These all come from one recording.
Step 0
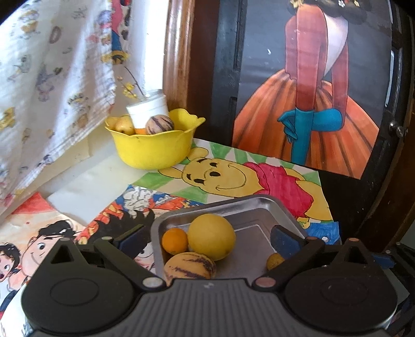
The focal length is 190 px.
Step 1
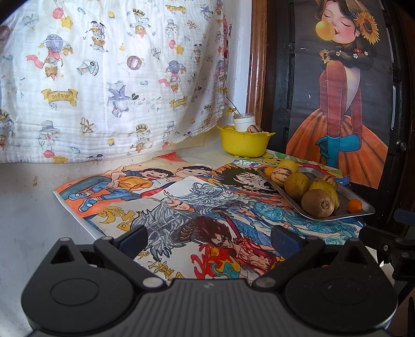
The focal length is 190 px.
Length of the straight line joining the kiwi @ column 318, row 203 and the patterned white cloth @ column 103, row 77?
about 0.44m
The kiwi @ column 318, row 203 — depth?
about 0.27m
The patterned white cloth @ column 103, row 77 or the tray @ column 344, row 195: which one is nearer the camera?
the patterned white cloth
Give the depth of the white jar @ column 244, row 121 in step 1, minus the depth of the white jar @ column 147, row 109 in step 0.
0.32m
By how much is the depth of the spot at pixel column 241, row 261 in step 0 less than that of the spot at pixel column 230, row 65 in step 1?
0.52m
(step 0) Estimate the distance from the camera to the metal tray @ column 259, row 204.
about 0.31m
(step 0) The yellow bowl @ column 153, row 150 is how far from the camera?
about 0.35m
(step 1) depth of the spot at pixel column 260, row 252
about 0.21m
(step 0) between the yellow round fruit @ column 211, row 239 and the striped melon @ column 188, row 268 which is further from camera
the yellow round fruit
